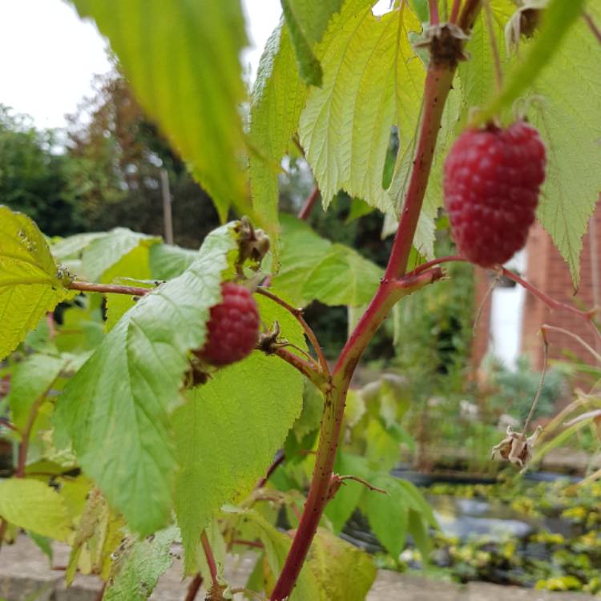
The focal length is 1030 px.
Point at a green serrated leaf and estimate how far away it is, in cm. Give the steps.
Position in the image: (141, 389)
Edges: (105, 494), (220, 227)
Apparent size = √((220 - 105)² + (494 - 227)²) = 291 px
Real size ≈ 5.6 cm
Depth = focal length × real size / apparent size = 1030 × 5.6 / 291 = 19.8 cm
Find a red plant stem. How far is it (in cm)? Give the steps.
Position in the image: (421, 167)
Edges: (395, 277), (443, 64)
Apparent size = √((443 - 395)² + (277 - 64)²) = 218 px
Real size ≈ 4.6 cm
Depth = focal length × real size / apparent size = 1030 × 4.6 / 218 = 21.7 cm
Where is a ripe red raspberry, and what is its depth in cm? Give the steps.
Position in the image: (494, 190)
Edges: (481, 265), (505, 129)
Apparent size = √((505 - 481)² + (265 - 129)²) = 138 px
Real size ≈ 2.5 cm
Depth = focal length × real size / apparent size = 1030 × 2.5 / 138 = 18.7 cm
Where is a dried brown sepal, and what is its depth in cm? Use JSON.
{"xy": [445, 43], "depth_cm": 20.1}
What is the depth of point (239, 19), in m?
0.15
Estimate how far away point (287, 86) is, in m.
0.24
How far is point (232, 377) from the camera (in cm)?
25.6
